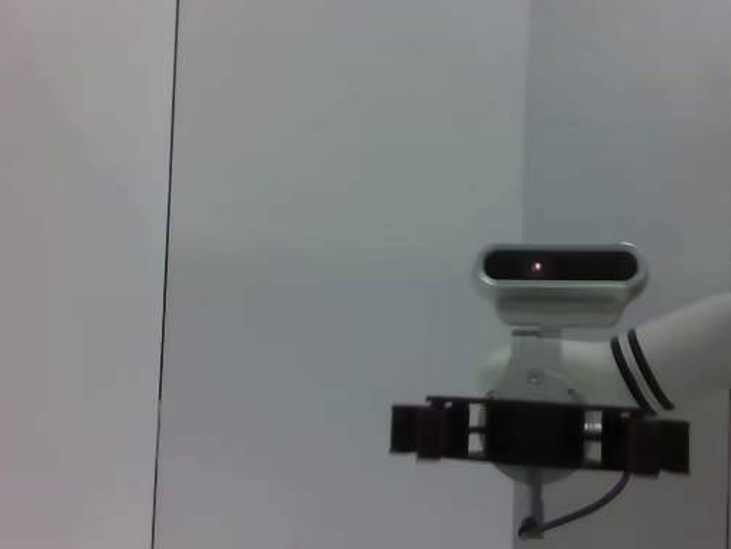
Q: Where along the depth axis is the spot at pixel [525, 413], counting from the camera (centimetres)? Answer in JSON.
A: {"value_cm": 42.0}
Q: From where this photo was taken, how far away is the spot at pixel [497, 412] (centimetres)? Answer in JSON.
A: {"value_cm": 42.4}
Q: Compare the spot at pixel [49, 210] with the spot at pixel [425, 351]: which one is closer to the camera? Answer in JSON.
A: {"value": "spot at pixel [49, 210]"}
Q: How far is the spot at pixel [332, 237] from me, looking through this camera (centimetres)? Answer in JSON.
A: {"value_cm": 95.5}
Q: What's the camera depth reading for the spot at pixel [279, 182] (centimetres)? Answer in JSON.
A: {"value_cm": 96.2}
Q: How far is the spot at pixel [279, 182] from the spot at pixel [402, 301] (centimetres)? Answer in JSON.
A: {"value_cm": 18.7}
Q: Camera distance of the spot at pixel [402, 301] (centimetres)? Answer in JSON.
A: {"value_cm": 94.5}
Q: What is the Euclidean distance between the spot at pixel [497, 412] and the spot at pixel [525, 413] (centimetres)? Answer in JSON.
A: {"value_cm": 1.3}
